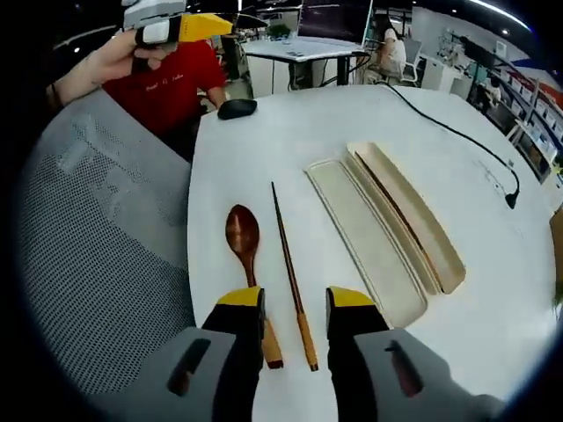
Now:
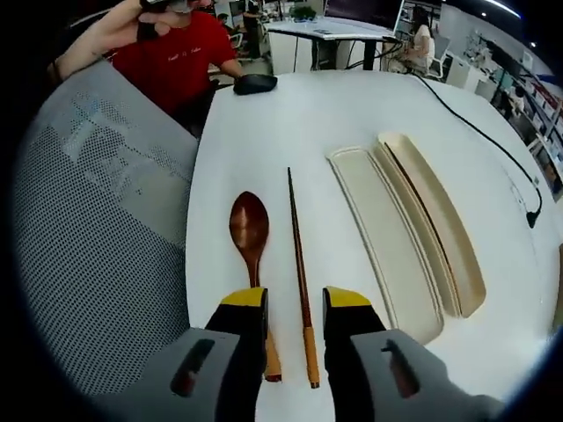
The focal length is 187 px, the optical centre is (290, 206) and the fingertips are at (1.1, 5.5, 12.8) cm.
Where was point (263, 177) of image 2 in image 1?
[250, 192]
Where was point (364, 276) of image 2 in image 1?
[348, 271]
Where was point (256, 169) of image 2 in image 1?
[243, 185]
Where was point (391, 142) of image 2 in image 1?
[361, 151]
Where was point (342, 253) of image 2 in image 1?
[325, 252]
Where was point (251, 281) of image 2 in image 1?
[248, 281]
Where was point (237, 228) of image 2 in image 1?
[233, 235]
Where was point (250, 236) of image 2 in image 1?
[244, 240]
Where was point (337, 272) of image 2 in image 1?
[322, 268]
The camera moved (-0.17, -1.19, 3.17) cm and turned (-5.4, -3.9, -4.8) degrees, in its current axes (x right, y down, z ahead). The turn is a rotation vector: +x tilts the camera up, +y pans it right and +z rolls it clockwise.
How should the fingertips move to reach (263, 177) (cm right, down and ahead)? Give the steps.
In image 1: (250, 192)
Lens distortion: small
Without the rotation = (250, 192) rotated by (5.4, 3.9, 4.8) degrees = (265, 172)
Shift in y = 172 - 177 = -5 px, too small to triangulate
Depth by eye ≈ 21.9 cm
Right of the camera = (x - centre x) * depth / focal length = (263 - 290) * 21.9 / 187 = -3.2 cm
Down from the camera = (y - centre y) * depth / focal length = (177 - 206) * 21.9 / 187 = -3.4 cm
Offset = (right, down, depth) - fingertips = (-3.2, -3.4, 21.9) - (1.1, 5.5, 12.8) = (-4.3, -8.9, 9.1) cm
Would the fingertips close on that exact spot? no
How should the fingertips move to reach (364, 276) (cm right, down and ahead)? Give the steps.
In image 1: (348, 271)
Lens distortion: too large to triangulate
Depth by eye ≈ 15.1 cm
Right of the camera ≈ 6.7 cm
Down from the camera ≈ 6.3 cm
Offset = (right, down, depth) - fingertips = (6.7, 6.3, 15.1) - (1.1, 5.5, 12.8) = (5.6, 0.8, 2.3) cm
Would the fingertips close on that exact spot? no
